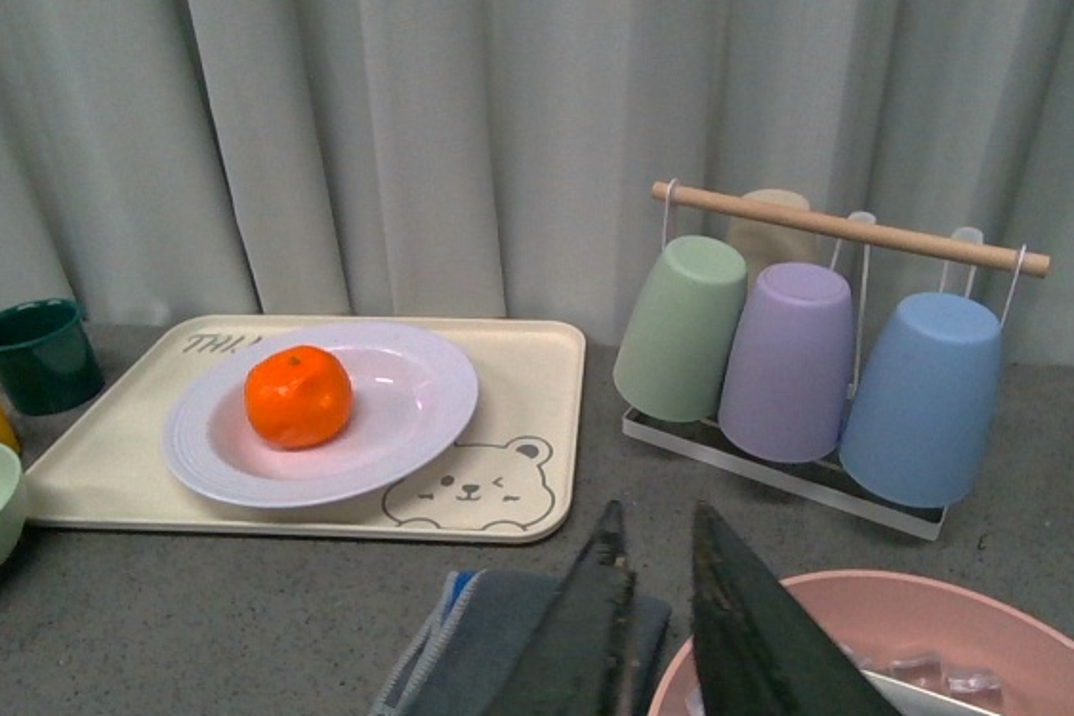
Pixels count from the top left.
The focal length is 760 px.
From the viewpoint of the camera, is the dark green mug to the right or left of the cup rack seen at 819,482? left
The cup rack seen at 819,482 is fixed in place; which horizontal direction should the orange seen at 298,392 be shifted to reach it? right
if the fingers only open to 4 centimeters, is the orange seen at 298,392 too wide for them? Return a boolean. true
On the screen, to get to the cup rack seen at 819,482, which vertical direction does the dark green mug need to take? down
